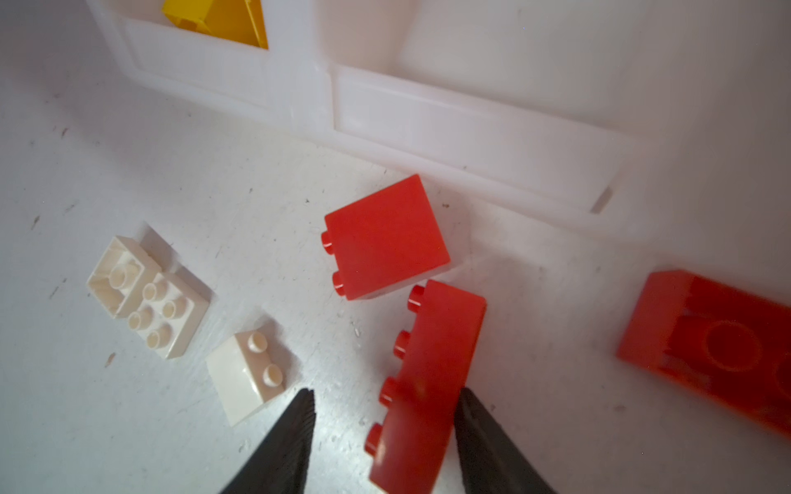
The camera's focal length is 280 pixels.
Input: what move in the camera's directions, left/right, up/down and forward/back, gets the square red lego seen at (385, 237) to where the long red lego seen at (427, 385) is? Report lengths in inches.
Output: Right: 0.5 inches, down: 1.7 inches, back: 0.4 inches.
Input: Assess: is the square red lego seen at (385, 237) narrow enough for a finger spread of 3 inches? Return a boolean.
Output: True
